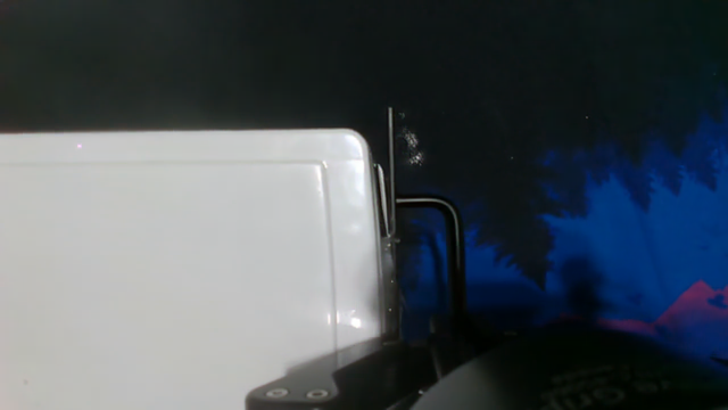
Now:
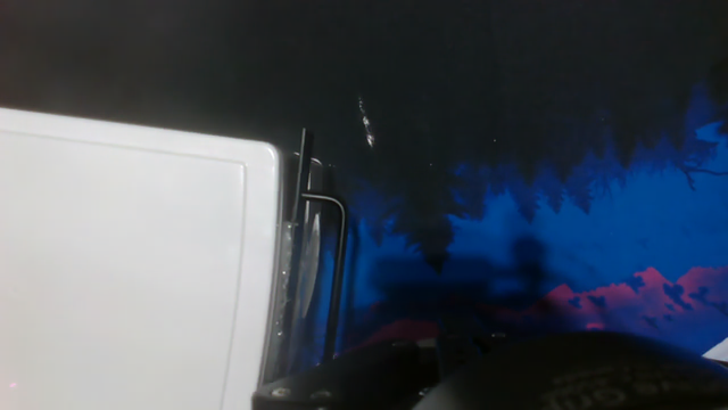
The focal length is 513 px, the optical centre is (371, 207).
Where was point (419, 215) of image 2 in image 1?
[507, 221]
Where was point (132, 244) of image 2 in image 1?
[178, 297]
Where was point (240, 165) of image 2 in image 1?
[316, 165]
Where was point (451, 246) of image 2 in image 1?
[552, 253]
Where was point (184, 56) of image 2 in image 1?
[207, 74]
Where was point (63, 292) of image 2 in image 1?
[90, 378]
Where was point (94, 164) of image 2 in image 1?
[114, 192]
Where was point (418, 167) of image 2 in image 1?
[497, 164]
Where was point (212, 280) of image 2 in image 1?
[295, 335]
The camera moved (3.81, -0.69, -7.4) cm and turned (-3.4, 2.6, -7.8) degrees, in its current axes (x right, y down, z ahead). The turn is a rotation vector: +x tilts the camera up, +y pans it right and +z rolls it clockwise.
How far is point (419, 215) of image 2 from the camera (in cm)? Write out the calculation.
Same point in image 1: (507, 221)
Lens distortion: small
With the camera's turn undone = (507, 221) rotated by (3.4, -2.6, 7.8) degrees = (481, 207)
Parallax in x = 481 - 419 = 62 px
Pixels from centre = 481 - 371 = 110 px
Depth = (focal length · move right - pixels from centre · move ahead) / parallax = (513 · 3.81 - 110 · (-7.4)) / 62 = (1954.53 - (-814)) / 62 = 2768.53 / 62 = 44.7 cm
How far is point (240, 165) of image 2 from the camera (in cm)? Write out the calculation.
Same point in image 1: (316, 165)
Lens distortion: small
With the camera's turn undone = (316, 165) rotated by (3.4, -2.6, 7.8) degrees = (300, 125)
Parallax in x = 300 - 240 = 60 px
Pixels from centre = 300 - 371 = -71 px
Depth = (focal length · move right - pixels from centre · move ahead) / parallax = (513 · 3.81 - (-71) · (-7.4)) / 60 = (1954.53 - 525.4) / 60 = 1429.13 / 60 = 23.8 cm
